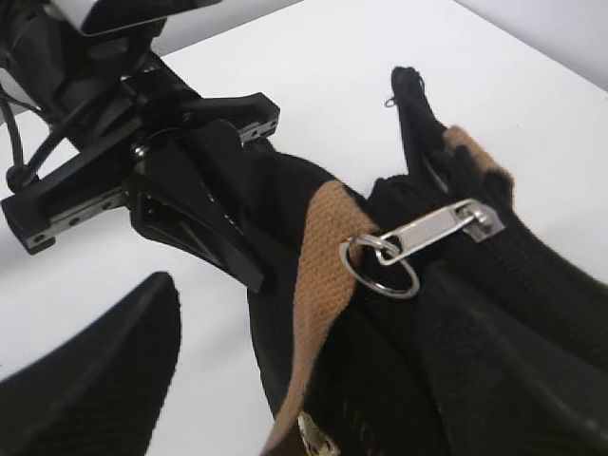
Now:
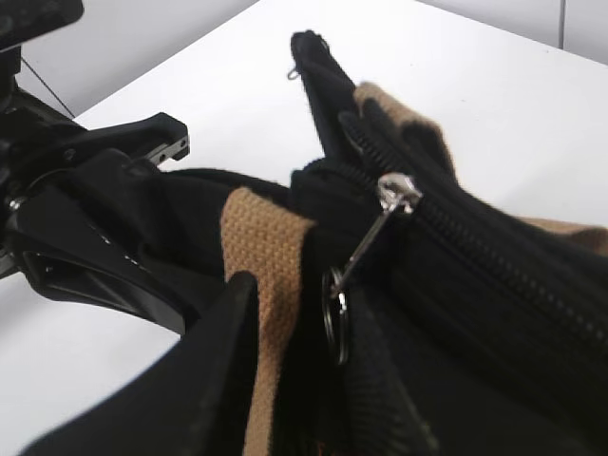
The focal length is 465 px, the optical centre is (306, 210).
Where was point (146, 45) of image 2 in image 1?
[224, 19]
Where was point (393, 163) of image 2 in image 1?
[475, 189]
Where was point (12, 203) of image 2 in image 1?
[137, 150]
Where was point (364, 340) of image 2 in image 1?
on the gripper
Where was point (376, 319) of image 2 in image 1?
on the gripper
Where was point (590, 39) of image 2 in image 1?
out of view
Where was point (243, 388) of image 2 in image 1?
on the gripper
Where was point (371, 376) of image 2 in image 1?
on the gripper
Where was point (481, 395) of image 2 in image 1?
on the gripper
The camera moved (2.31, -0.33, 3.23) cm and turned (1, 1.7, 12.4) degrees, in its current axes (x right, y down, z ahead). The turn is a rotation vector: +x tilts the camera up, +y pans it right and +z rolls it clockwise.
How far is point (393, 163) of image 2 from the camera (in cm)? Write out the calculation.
Same point in image 1: (475, 189)
Lens distortion: small
Corrected for the turn = (475, 189) rotated by (-1, -1.7, -12.4) degrees = (452, 163)
Parallax in x = 452 - 393 = 59 px
Pixels from centre = 452 - 306 = 146 px
Depth = (focal length × move right - pixels from centre × move ahead) / parallax = (465 × 2.31 - 146 × 3.23) / 59 = (1074.15 - 471.58) / 59 = 602.57 / 59 = 10.2 cm
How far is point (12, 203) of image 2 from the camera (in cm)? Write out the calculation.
Same point in image 1: (137, 150)
Lens distortion: small
Corrected for the turn = (137, 150) rotated by (-1, -1.7, -12.4) degrees = (113, 197)
Parallax in x = 113 - 12 = 101 px
Pixels from centre = 113 - 306 = -193 px
Depth = (focal length × move right - pixels from centre × move ahead) / parallax = (465 × 2.31 - (-193) × 3.23) / 101 = (1074.15 - (-623.39)) / 101 = 1697.54 / 101 = 16.8 cm
